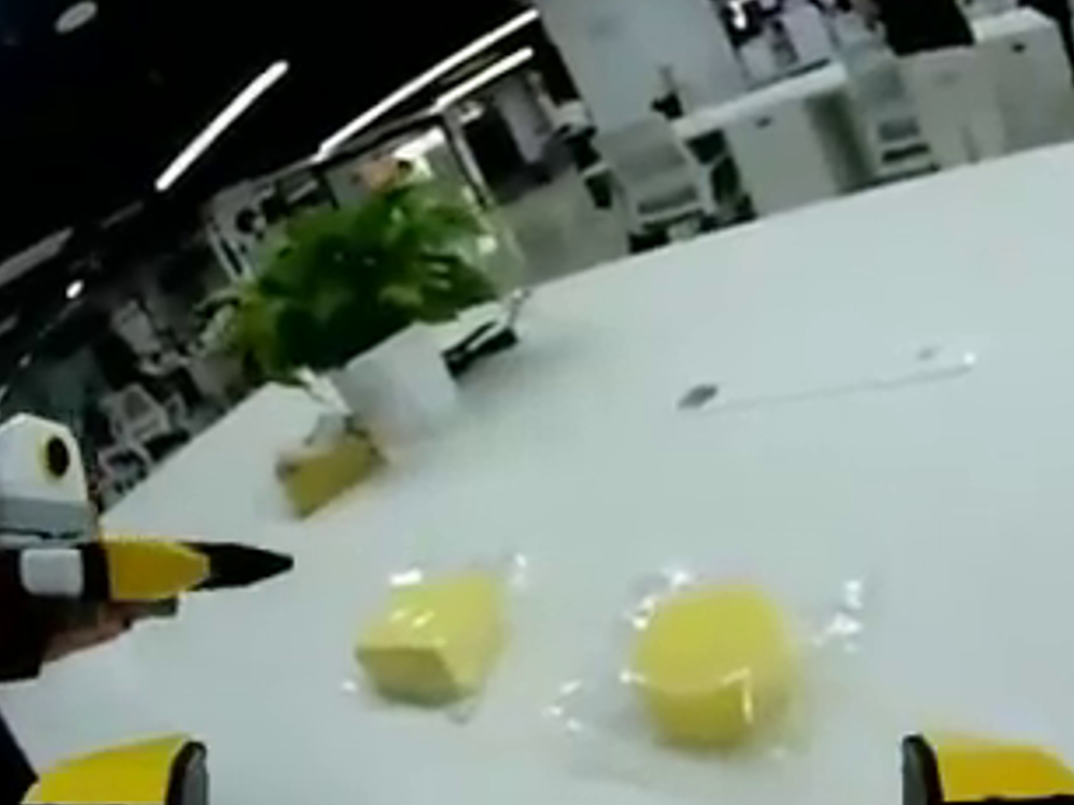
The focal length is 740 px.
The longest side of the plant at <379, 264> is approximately 35.3 cm.
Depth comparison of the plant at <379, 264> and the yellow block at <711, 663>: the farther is the plant.
